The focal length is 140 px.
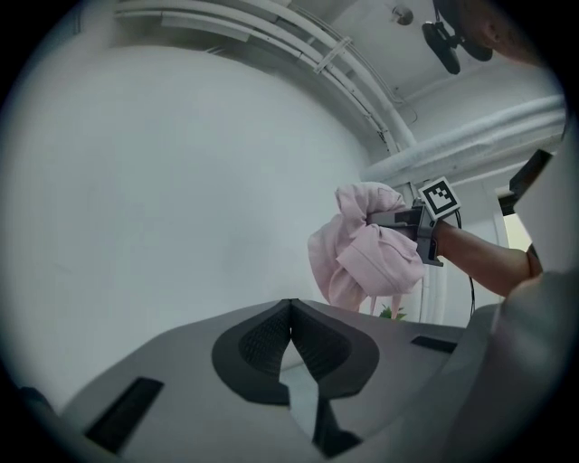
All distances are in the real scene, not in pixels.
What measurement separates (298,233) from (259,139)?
492mm

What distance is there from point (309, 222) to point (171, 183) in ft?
1.941

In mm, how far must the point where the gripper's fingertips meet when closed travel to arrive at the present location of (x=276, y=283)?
433

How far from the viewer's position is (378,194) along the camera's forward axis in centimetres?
23.9

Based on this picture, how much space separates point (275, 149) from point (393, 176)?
1.037 metres

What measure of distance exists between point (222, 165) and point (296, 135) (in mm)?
515

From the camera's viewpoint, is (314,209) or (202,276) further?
(314,209)

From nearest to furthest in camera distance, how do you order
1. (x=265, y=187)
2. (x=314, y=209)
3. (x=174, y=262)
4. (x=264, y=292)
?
(x=174, y=262) → (x=264, y=292) → (x=265, y=187) → (x=314, y=209)

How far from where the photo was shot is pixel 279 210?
574 millimetres

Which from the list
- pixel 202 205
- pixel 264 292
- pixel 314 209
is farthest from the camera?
pixel 314 209

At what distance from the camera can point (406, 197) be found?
0.973 metres

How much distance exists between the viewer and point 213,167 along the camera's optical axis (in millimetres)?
449

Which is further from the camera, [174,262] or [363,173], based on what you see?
[363,173]

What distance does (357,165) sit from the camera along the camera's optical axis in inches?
43.46

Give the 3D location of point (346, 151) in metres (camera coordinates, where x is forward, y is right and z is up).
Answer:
(1.039, 0.519, 0.730)

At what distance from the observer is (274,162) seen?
601 mm

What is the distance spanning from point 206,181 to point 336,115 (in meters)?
1.523

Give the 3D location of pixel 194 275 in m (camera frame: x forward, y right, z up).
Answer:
(0.370, -0.294, -0.129)

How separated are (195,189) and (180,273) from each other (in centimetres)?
28.3

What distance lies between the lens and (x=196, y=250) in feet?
1.271

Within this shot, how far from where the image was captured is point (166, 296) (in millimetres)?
312

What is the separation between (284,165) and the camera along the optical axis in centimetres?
62.9

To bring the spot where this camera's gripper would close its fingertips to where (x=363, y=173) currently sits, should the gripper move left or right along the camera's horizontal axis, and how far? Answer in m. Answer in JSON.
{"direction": "right", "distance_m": 0.669}

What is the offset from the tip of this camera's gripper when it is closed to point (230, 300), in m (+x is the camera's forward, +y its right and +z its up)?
(0.306, -0.203, -0.172)

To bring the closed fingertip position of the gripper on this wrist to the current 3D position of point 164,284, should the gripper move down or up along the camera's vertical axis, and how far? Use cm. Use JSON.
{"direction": "down", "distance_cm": 9.9}

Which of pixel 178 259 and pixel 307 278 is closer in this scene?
pixel 178 259

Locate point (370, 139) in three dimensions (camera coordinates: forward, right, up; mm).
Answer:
(1388, 1059, 1215)
